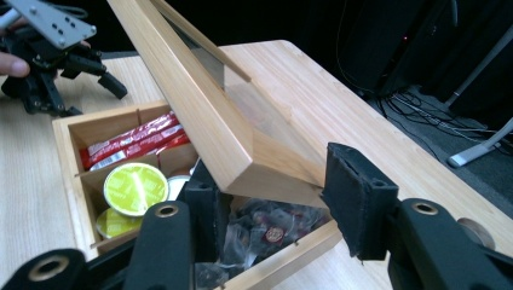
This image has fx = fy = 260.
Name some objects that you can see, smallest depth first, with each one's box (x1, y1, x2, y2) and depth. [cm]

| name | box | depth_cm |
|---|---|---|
| wooden box | [53, 102, 341, 289] | 22.1 |
| red snack packet | [91, 124, 185, 170] | 27.4 |
| red snack packet | [80, 111, 179, 169] | 28.0 |

